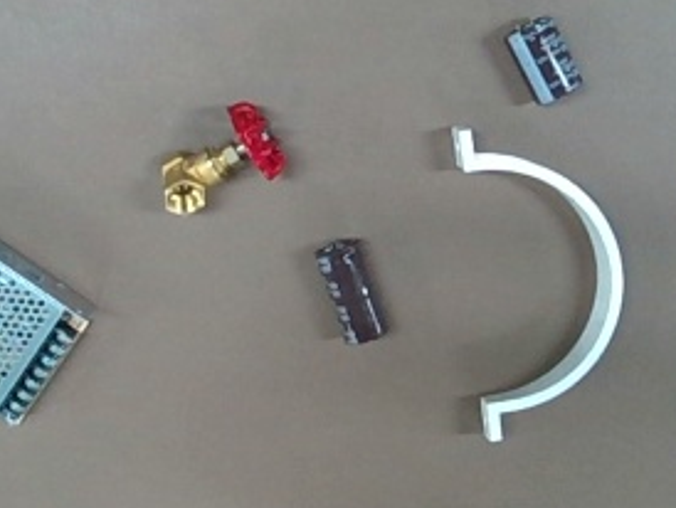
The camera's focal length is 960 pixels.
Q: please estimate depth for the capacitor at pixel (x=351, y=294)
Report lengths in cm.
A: Roughly 59.9 centimeters.
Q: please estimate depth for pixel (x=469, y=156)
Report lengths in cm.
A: Roughly 58.8 centimeters.
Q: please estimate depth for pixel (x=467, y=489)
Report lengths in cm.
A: Roughly 65.2 centimeters.
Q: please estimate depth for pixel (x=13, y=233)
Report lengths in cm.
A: Roughly 59.8 centimeters.
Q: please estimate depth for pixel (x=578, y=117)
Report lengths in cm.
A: Roughly 61.1 centimeters.
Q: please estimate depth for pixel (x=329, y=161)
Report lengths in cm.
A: Roughly 60.4 centimeters.
